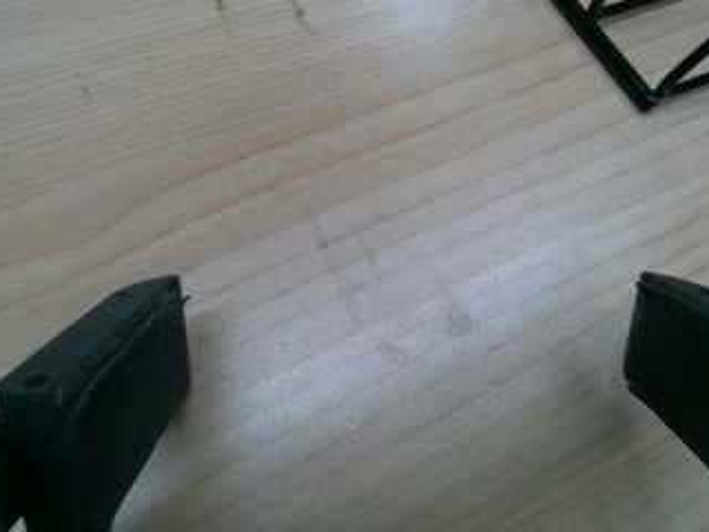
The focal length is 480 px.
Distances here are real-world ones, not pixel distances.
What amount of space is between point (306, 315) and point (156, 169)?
0.180 ft

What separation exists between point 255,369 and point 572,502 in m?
0.070

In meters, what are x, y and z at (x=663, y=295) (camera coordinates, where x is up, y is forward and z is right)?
(-0.005, 0.078, 0.051)

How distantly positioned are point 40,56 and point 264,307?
0.100 meters

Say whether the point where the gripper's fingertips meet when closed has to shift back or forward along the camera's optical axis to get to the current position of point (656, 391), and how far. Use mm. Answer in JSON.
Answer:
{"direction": "back", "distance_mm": 32}

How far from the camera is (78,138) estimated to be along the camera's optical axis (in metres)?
0.125

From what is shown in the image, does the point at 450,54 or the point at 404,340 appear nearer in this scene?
the point at 404,340

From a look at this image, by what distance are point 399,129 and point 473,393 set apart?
70mm

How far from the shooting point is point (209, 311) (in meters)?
0.108

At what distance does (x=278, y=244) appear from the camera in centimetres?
11.5

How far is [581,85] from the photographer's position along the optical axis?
0.136 meters

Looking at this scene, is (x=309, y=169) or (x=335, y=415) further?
(x=309, y=169)

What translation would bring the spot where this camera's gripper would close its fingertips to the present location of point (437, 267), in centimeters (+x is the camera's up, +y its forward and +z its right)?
(0.7, 0.0, 1.0)

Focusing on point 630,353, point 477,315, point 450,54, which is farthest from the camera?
point 450,54

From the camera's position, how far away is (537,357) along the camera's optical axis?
106mm

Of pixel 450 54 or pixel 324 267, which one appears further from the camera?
pixel 450 54

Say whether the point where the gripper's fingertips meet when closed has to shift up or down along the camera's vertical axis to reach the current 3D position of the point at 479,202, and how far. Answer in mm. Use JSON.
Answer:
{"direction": "up", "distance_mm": 23}

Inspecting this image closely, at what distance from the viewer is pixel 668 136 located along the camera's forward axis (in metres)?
0.130

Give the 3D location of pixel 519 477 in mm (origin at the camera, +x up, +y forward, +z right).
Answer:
(-43, 96, 33)

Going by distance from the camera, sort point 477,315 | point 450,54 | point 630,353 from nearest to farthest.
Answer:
1. point 630,353
2. point 477,315
3. point 450,54

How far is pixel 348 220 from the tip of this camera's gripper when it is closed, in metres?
0.022

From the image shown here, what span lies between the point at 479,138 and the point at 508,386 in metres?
0.065

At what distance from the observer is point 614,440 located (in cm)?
9.9

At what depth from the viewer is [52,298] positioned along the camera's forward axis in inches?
4.26

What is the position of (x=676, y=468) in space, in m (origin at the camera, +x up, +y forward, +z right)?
(-0.041, 0.097, 0.066)

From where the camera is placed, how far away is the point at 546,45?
0.465ft

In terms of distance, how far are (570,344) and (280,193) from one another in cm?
7.7
